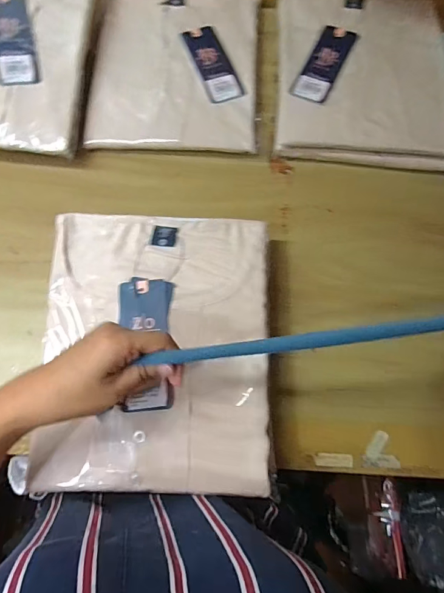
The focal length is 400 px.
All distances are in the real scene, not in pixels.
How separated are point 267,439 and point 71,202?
342 millimetres

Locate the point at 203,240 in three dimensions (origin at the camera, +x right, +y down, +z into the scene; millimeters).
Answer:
(-19, -56, 398)

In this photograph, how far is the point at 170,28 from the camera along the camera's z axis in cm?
51.9

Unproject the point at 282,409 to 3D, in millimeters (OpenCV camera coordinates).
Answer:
(63, 118, 421)

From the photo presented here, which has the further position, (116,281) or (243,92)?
(243,92)

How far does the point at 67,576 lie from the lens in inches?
7.89

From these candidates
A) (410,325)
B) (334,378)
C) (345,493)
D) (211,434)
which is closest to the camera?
(410,325)

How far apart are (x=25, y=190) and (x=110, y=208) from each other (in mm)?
102

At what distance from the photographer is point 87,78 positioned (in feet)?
1.596

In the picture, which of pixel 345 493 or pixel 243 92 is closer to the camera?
pixel 243 92

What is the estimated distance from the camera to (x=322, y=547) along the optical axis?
1.136 meters

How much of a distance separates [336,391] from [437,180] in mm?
279

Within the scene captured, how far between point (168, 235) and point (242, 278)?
8.5 cm

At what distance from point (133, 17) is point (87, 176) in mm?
240

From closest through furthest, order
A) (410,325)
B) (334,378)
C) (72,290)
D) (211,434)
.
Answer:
(410,325) < (211,434) < (72,290) < (334,378)

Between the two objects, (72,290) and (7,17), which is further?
(7,17)

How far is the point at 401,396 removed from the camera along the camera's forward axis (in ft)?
1.418

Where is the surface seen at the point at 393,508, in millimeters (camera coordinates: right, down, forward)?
(324, 403, 782)

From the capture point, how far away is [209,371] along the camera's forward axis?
1.160ft

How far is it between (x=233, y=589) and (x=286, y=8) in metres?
0.616

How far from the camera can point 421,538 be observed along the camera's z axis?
0.726 metres

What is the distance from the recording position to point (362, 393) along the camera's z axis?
432 millimetres

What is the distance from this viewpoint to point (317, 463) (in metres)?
0.407
